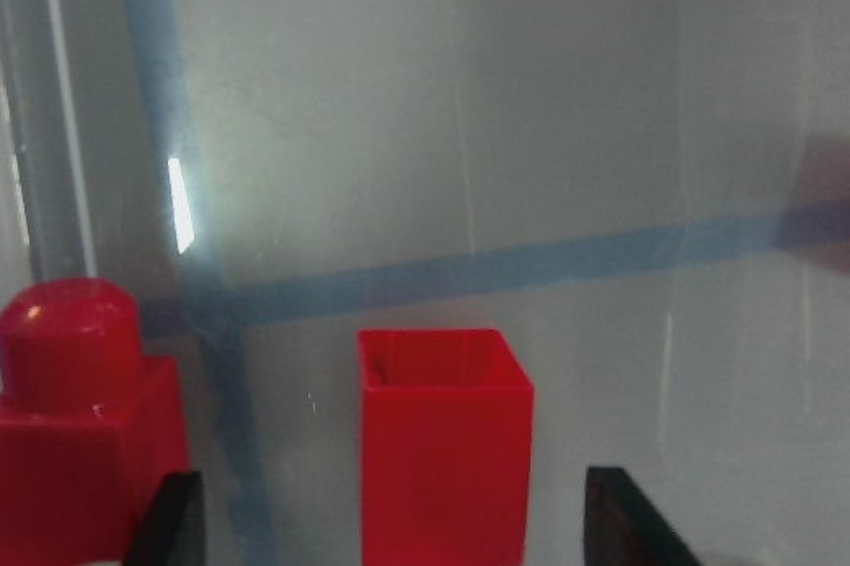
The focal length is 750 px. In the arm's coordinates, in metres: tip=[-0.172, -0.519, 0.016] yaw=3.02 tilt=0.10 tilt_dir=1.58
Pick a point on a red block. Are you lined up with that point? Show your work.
Red block: pixel (75, 444)
Going straight down, the gripper lands at: (390, 496)
Offset right in the image ≈ -0.060 m
Offset up in the image ≈ 0.022 m
Image right, in the arm's axes = (cos(yaw), sin(yaw)) = (cos(3.02), sin(3.02)) = (-0.993, 0.121)
Image up, in the arm's axes = (-sin(yaw), cos(yaw)) = (-0.121, -0.993)
Move = offset right * image right + offset up * image up = -0.060 * (-0.993, 0.121) + 0.022 * (-0.121, -0.993) = (0.057, -0.029) m
Target = tip + move = (-0.172, -0.519) + (0.057, -0.029) = (-0.115, -0.548) m
Distance to move = sqrt(0.057^2 + (-0.029)^2) = 0.064 m
Lined up (within 0.02 m)? 0.064 >= 0.02, so no
